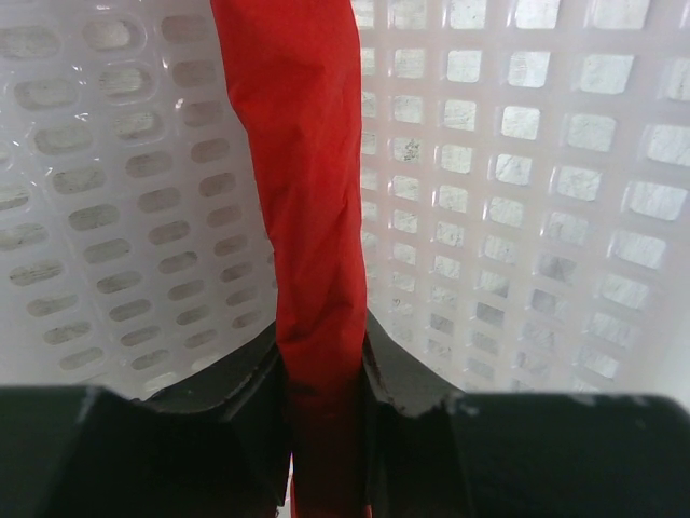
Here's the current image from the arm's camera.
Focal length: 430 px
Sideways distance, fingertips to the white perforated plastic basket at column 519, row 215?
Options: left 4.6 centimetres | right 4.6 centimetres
right 4.6 centimetres
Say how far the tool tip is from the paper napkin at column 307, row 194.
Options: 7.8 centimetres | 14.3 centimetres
7.8 centimetres
